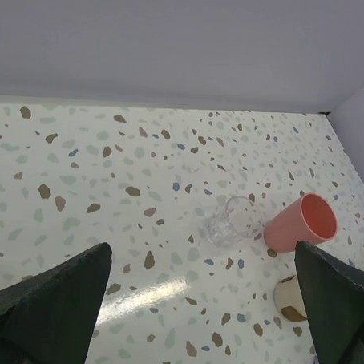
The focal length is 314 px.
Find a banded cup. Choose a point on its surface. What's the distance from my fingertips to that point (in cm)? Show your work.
Where the fingertips would meet: pixel (203, 246), depth ≈ 14.8 cm
Banded cup: pixel (289, 297), depth ≈ 46.2 cm
Forward = object depth - fingertip depth = 46.2 - 14.8 = 31.4 cm
Right of the fingertips ≈ 11.1 cm
Down from the fingertips ≈ 12.8 cm
Total distance = √(forward² + right² + down²) = √(31.4² + 11.1² + 12.8²) = 35.7 cm
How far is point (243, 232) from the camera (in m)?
0.502
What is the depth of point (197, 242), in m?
0.466
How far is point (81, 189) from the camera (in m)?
0.409
